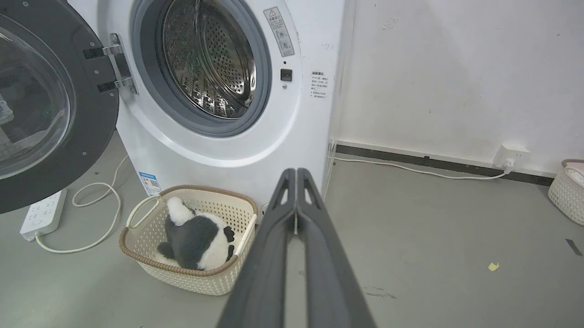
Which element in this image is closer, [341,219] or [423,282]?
[423,282]

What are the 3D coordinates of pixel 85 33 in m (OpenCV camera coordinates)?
(-0.423, -0.263, 0.439)

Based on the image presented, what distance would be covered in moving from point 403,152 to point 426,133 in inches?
4.82

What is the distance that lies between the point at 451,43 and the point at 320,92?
0.644m

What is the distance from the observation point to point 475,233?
0.704 m

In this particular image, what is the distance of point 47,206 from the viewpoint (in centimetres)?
74.8

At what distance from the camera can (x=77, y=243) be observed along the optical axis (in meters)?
0.656

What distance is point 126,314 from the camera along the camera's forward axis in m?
0.505

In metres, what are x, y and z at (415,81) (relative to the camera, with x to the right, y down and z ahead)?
(0.466, -0.299, 0.827)

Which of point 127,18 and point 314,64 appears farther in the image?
point 127,18

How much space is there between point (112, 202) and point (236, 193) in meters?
0.534

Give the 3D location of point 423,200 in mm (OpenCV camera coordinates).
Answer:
(494, 148, 829)

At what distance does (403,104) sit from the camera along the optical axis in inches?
34.71

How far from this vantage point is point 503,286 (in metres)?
0.558

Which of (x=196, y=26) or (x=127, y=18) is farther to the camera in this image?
(x=196, y=26)

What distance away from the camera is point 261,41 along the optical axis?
0.408 metres

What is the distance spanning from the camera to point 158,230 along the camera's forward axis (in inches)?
24.47

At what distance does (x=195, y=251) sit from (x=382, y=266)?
1.627ft

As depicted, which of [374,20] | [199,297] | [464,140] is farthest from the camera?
[464,140]

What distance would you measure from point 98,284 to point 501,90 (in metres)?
1.389

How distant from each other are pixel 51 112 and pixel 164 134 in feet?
0.743

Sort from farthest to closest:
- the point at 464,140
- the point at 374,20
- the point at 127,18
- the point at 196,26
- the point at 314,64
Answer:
1. the point at 464,140
2. the point at 374,20
3. the point at 196,26
4. the point at 127,18
5. the point at 314,64

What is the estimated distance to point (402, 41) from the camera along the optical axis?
2.526ft
